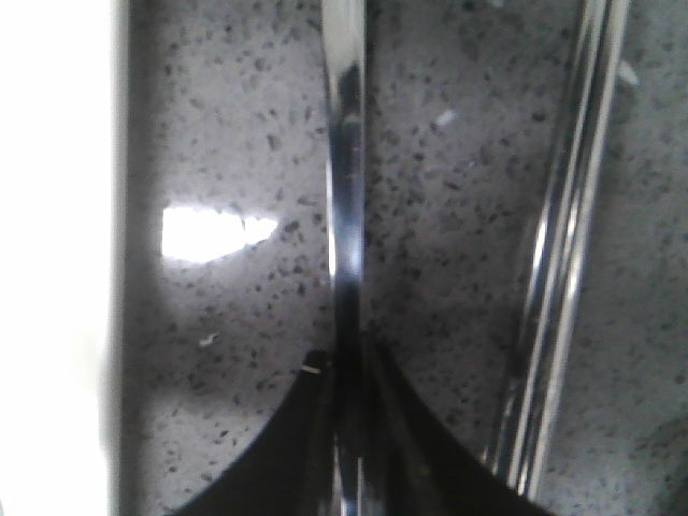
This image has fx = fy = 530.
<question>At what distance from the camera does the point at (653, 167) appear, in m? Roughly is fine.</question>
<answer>0.11</answer>
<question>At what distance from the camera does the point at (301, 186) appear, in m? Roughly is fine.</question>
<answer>0.11</answer>
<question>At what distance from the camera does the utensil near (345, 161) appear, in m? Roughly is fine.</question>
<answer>0.11</answer>
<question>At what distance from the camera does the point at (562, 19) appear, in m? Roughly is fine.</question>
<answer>0.11</answer>
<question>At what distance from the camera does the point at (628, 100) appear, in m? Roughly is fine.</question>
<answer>0.11</answer>
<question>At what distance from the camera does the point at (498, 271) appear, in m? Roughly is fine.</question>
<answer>0.12</answer>
